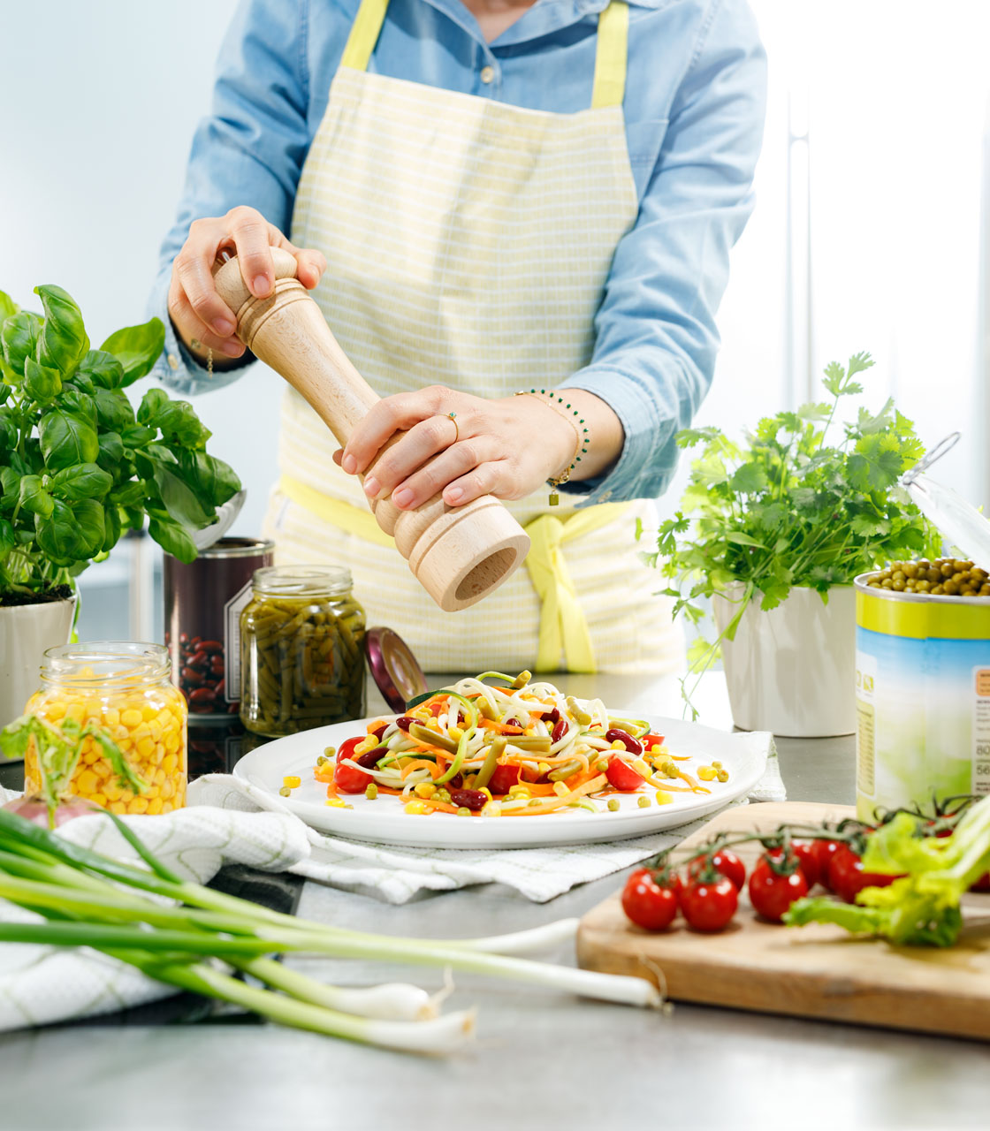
How far off is the white ceramic pot with herb at (791, 553) from whoever took this picture? (Unit: inches) Roughly is fine.
44
Range to the wooden pepper mill at (339, 404)? (Unit: inches) Roughly is fine.
39
depth from camera for the white round plate at (501, 828)
(Unit: inches) Roughly is fine.
35
How far is the spot at pixel (266, 717) from where the picture was taken? (Unit: inches) Roughly is fine.
43
I want to know how far the spot at pixel (369, 150) is from the camera. (Unit: inches) Roughly is fine.
54
